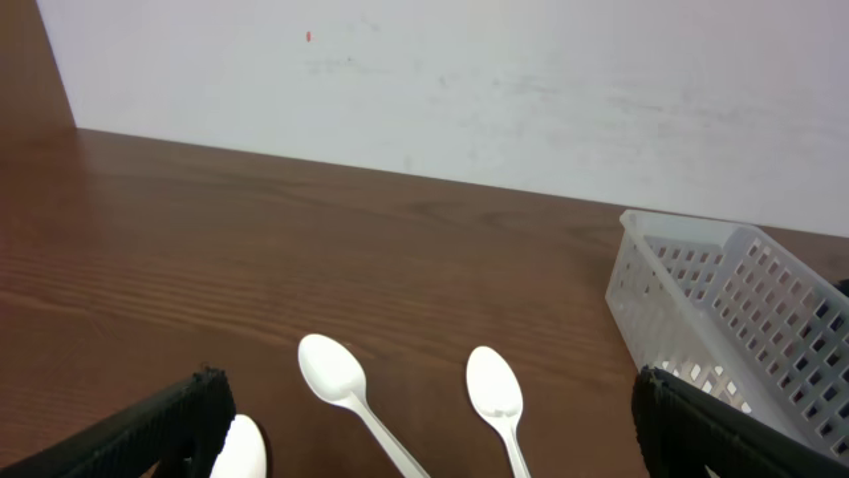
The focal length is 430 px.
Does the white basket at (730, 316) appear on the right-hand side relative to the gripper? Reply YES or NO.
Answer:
YES
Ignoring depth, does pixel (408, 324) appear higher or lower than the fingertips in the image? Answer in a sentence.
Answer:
Pixel (408, 324) is higher in the image.
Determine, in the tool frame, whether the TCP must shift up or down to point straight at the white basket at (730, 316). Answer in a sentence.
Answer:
In the gripper's own frame, pointing straight at the white basket at (730, 316) requires the gripper to move down.
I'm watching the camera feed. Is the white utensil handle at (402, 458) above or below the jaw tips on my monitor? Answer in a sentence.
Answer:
The white utensil handle at (402, 458) appears below the jaw tips in the image.
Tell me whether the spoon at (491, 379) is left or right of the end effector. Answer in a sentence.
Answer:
In the photo, the spoon at (491, 379) is found to the right of the gripper.
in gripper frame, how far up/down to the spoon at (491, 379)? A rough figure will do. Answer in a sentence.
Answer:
For the arm to point straight at the spoon at (491, 379), its up/down shift in gripper coordinates is 15 centimetres down.
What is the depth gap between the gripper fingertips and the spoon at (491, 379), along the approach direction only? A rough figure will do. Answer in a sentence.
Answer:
The remaining forward travel before the fingers are even with the spoon at (491, 379) is 16 centimetres.
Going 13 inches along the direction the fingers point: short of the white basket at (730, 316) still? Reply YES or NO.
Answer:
NO
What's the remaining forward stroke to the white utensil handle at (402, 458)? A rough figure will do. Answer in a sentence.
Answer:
The axial distance from the jaws to the white utensil handle at (402, 458) is 10 centimetres.
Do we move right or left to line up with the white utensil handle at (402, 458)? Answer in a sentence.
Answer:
The white utensil handle at (402, 458) lies to the gripper's left.
